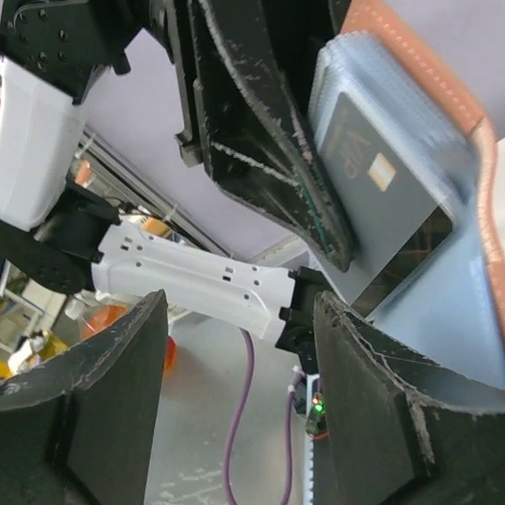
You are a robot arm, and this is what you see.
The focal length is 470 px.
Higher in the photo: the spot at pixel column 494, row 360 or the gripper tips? the gripper tips
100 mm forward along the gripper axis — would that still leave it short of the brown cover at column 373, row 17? no
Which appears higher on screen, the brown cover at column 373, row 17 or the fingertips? the brown cover at column 373, row 17
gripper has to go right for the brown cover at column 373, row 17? yes
